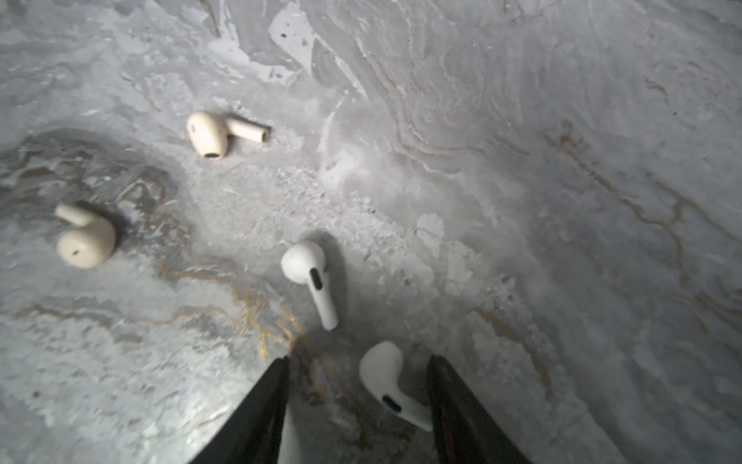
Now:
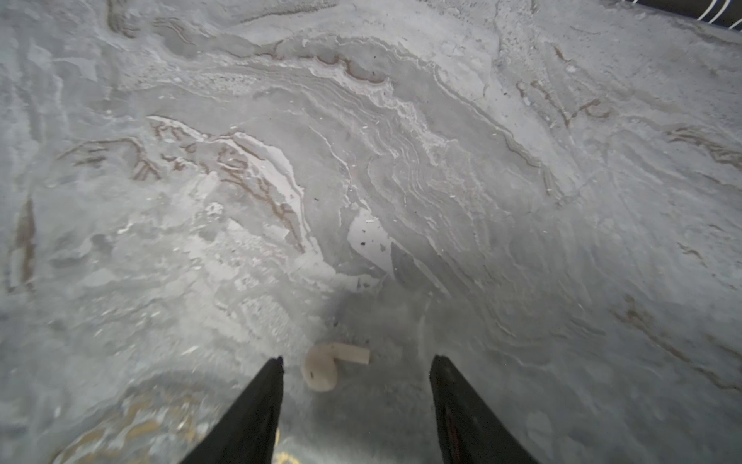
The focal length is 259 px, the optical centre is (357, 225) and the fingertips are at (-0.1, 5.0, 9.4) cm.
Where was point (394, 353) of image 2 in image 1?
[294, 141]
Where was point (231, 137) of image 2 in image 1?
out of view
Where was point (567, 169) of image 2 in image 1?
out of view
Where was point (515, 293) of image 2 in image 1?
[439, 103]
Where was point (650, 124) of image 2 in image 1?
out of view
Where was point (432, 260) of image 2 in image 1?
[355, 61]
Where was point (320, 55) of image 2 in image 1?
out of view
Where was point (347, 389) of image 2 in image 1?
[239, 167]
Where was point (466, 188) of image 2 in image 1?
out of view
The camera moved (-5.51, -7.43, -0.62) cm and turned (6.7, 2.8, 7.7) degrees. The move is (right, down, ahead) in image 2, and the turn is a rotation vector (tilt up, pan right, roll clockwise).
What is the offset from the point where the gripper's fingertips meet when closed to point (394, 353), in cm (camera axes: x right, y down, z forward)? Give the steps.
Match in image 1: (294, 141)
Lens distortion: small
With the camera's turn undone = (294, 141) rotated by (-6.7, -2.8, -7.7) degrees = (274, 182)
Disparity in y = 182 - 353 = -171 px
Pixels from centre = 182 - 225 = -43 px
Depth = (focal length * move down - pixels from centre * move ahead) / disparity = (259 * (-7.43) - (-43) * (-0.62)) / (-171) = (-1924.37 - 26.66) / (-171) = -1951.03 / (-171) = 11.4 cm
Right of the camera ≈ 1.6 cm
Down from the camera ≈ 5.3 cm
From the fingertips = (right, down, depth) - fingertips = (1.6, 5.3, 11.4) - (-0.1, 5.0, 9.4) = (1.7, 0.3, 2.0) cm
Between the fingers? no
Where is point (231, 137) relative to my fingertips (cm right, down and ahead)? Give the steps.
Match in image 1: out of view, so can't triangulate
Depth by eye ≈ 15.7 cm
Right of the camera ≈ -7.7 cm
Down from the camera ≈ -5.0 cm
From the fingertips = (right, down, depth) - fingertips = (-7.7, -5.0, 15.7) - (-0.1, 5.0, 9.4) = (-7.6, -10.0, 6.3) cm
Between the fingers? no
